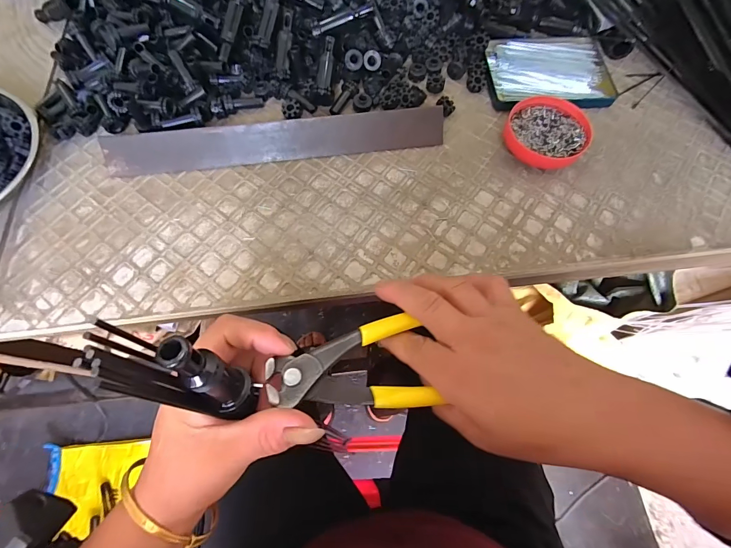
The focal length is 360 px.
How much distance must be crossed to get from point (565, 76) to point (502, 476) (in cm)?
43.9

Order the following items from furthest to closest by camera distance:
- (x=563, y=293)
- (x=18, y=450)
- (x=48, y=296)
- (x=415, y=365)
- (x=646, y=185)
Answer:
(x=18, y=450) → (x=563, y=293) → (x=646, y=185) → (x=48, y=296) → (x=415, y=365)

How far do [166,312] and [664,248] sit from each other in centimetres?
43.5

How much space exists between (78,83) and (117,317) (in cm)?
27.2

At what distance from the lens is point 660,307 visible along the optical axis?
545 millimetres

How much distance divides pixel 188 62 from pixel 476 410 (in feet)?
1.303

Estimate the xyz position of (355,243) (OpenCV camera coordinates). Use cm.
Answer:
(-0.8, -2.7, 31.6)

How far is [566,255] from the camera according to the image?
1.036 feet

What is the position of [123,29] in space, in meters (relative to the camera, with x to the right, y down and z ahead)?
(-0.248, -0.250, 0.365)

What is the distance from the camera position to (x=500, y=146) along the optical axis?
0.362m

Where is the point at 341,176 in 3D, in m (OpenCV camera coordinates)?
(-0.023, -0.093, 0.344)

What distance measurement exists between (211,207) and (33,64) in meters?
0.298

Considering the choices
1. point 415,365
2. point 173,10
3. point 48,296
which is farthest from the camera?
point 173,10

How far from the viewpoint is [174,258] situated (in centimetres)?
30.7

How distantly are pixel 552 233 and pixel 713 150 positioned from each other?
0.220 meters

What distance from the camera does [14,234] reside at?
31.5 cm

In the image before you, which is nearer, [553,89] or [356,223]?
[356,223]

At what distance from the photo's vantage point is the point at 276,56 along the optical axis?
368 mm

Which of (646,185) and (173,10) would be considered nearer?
(646,185)

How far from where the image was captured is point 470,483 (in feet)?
1.226

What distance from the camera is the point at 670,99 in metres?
0.400

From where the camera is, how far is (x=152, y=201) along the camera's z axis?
33.0 centimetres
